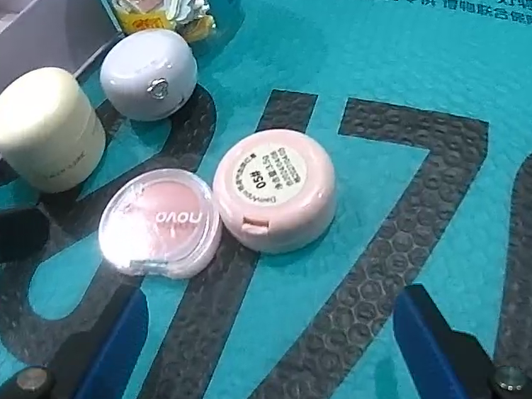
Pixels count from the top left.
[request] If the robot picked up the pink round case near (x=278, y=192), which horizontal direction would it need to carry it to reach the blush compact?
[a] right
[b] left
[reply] b
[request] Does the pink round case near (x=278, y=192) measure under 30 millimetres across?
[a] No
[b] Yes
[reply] a
